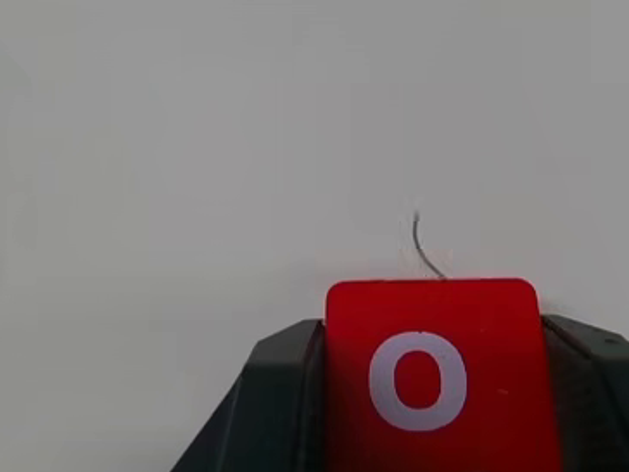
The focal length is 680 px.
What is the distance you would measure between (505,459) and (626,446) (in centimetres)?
2.2

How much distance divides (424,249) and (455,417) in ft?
0.13

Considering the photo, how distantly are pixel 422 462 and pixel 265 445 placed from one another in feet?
0.09

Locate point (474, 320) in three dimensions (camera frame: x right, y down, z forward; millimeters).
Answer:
(22, 12, 92)

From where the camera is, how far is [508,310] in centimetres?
9.2

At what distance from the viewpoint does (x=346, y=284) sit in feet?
0.31

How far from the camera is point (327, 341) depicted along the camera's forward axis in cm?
9.2

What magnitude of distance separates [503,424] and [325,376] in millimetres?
24

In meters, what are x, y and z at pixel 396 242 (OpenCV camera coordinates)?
(0.015, 0.001, 0.120)

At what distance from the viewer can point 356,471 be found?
84 millimetres

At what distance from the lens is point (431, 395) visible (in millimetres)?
87

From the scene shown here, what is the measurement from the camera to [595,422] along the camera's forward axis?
0.231 feet

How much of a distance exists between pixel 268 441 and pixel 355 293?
33mm

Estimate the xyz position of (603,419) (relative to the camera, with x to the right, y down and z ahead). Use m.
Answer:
(0.030, 0.019, 0.068)

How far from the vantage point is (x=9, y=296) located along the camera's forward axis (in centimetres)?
12.0

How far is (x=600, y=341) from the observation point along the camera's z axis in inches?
3.16

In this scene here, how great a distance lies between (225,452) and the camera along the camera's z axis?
0.07m
